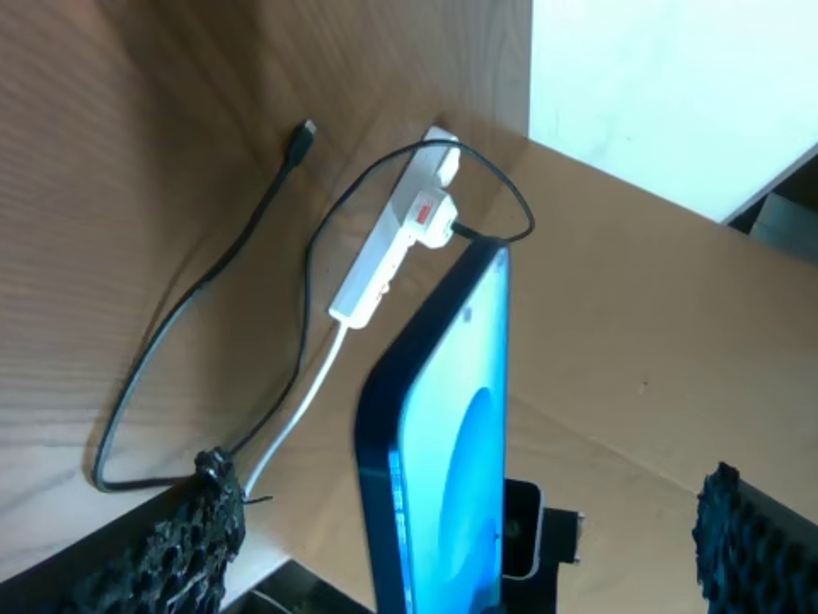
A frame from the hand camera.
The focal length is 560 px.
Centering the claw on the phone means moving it 6 millimeters to the left and 12 millimeters up.
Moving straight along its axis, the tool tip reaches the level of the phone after 13 millimeters.
